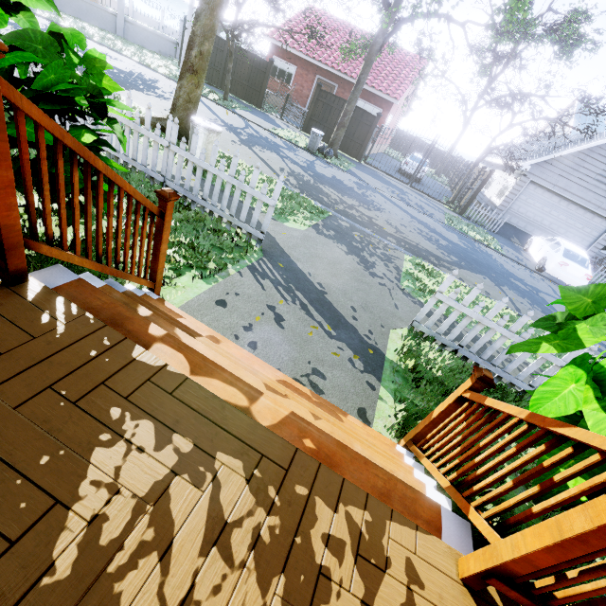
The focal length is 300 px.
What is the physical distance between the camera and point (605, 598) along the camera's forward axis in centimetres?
120

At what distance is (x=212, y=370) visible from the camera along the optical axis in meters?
1.84

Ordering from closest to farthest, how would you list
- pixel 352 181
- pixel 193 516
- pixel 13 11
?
pixel 193 516, pixel 13 11, pixel 352 181

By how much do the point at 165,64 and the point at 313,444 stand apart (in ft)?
78.1

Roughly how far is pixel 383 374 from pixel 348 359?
0.47m

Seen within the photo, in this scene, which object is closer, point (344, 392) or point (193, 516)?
point (193, 516)

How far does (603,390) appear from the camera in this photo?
150cm

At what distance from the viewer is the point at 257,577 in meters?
1.16

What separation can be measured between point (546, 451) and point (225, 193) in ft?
15.9

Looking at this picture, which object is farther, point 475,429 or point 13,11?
point 13,11

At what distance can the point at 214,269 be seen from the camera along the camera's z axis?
158 inches

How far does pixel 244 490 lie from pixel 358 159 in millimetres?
19380

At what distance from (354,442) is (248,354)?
1286mm

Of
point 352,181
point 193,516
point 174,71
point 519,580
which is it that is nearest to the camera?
point 193,516

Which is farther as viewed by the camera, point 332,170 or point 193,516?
point 332,170

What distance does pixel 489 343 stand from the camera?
18.7 ft

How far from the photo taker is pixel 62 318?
1.68 m

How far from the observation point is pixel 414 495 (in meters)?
1.72

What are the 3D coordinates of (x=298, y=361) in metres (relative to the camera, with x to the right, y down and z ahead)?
(-0.05, 0.62, 3.25)

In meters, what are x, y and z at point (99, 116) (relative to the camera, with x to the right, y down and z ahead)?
(-1.90, -1.74, 2.84)

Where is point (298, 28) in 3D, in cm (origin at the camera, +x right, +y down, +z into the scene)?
(-31, -1987, 2197)

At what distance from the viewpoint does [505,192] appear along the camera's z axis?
60.8ft

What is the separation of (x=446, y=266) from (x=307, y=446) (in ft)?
28.2
